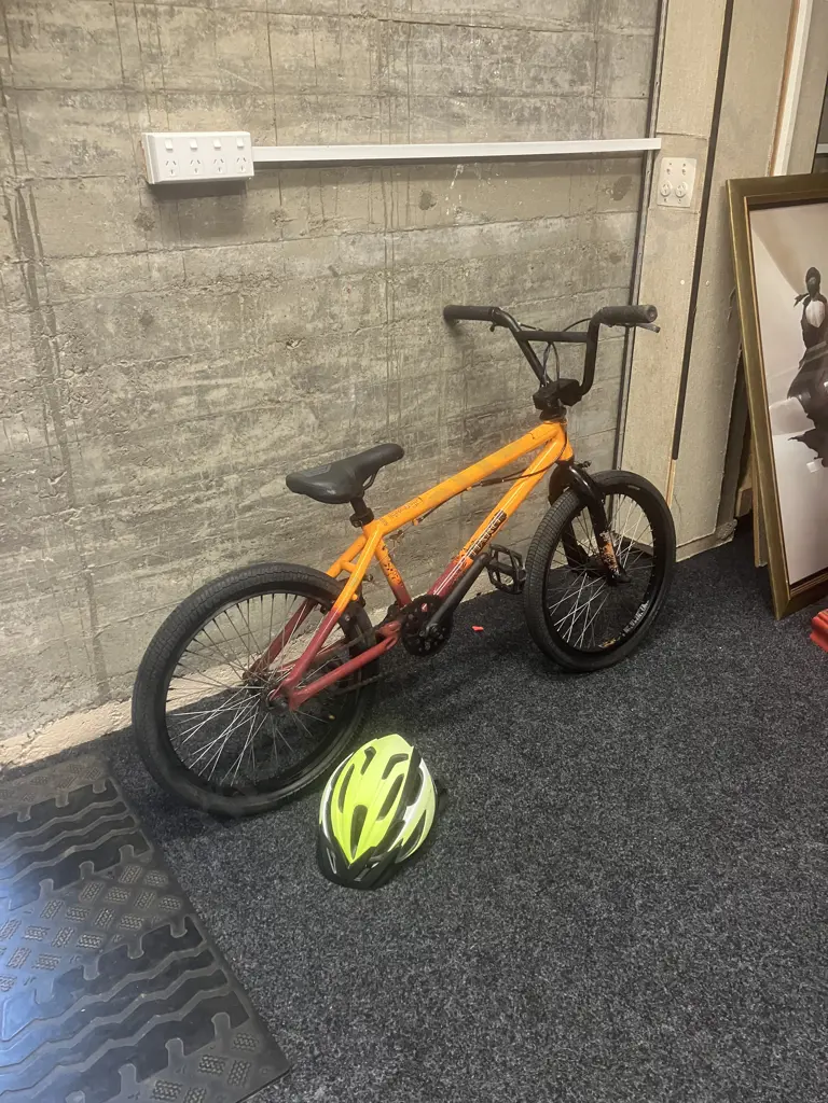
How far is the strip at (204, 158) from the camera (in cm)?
167.7
